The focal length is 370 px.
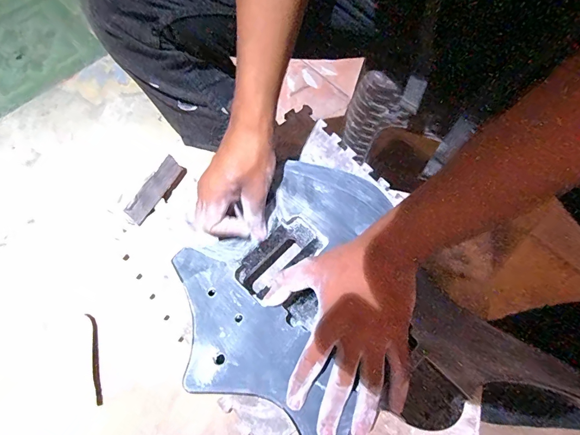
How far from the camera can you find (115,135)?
1.016 meters

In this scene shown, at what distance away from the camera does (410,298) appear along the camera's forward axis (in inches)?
13.67

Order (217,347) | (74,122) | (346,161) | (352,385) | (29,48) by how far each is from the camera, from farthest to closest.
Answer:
(29,48) > (74,122) > (346,161) > (217,347) > (352,385)

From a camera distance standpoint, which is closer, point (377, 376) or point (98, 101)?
point (377, 376)

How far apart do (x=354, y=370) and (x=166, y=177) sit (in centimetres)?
30.6

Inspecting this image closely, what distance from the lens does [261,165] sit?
377mm

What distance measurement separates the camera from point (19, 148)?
0.977 m

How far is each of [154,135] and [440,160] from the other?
79.5 centimetres

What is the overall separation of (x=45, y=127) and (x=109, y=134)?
0.173 m

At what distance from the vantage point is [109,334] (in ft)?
1.316

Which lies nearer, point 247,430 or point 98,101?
point 247,430

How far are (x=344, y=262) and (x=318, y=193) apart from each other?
9.5cm

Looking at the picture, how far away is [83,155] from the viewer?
0.991m

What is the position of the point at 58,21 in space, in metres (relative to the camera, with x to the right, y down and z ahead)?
(-0.756, -0.640, 1.190)

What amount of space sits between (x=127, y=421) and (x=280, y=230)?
0.250 m

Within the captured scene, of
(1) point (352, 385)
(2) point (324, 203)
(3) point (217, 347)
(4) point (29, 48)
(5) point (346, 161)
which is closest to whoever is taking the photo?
(1) point (352, 385)

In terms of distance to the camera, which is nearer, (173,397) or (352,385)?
(352,385)

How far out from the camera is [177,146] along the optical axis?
40.77 inches

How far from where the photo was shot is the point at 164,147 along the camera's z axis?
1027 millimetres

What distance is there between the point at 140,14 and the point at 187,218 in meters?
0.228

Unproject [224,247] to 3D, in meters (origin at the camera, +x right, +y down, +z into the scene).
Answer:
(-0.073, 0.034, 0.412)

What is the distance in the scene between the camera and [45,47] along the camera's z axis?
1.149m

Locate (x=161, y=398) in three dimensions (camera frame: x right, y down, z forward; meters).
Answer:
(-0.132, 0.186, 0.376)
